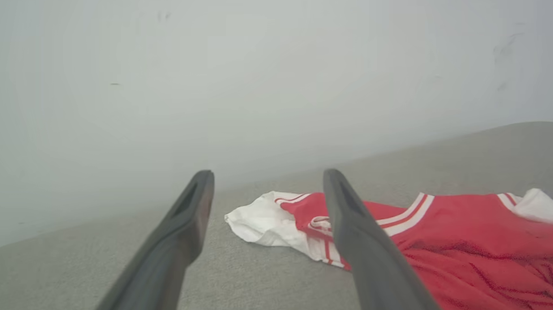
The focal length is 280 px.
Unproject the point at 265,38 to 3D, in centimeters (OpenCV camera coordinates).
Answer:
(-2.0, -20.8, 49.4)

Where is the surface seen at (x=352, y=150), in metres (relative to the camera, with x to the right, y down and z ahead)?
(0.176, -0.011, 0.646)

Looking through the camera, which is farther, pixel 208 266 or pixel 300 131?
pixel 300 131

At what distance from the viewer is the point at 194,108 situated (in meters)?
0.518

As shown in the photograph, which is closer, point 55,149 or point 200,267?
point 200,267

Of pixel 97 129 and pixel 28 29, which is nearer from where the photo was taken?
pixel 28 29

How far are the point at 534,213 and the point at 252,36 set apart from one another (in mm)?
456

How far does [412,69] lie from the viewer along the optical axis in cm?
59.1

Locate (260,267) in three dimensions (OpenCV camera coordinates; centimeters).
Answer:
(-1.7, 11.7, 28.5)

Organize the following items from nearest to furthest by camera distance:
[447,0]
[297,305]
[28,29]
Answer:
1. [297,305]
2. [28,29]
3. [447,0]

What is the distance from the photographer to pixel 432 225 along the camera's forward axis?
245 millimetres

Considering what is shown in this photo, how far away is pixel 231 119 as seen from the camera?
21.45 inches

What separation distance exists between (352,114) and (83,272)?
0.534 meters

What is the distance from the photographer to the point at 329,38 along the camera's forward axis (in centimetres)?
52.2

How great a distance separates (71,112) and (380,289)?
56.6cm

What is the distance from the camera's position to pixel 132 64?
1.519ft

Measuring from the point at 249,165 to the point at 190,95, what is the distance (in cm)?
18.7

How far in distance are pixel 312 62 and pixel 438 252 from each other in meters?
0.407

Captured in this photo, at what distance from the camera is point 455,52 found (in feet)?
1.964

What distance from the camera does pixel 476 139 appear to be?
0.489 meters

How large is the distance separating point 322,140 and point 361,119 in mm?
99

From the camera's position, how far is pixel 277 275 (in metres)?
0.275

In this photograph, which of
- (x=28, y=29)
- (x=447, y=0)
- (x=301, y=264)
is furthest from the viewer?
(x=447, y=0)
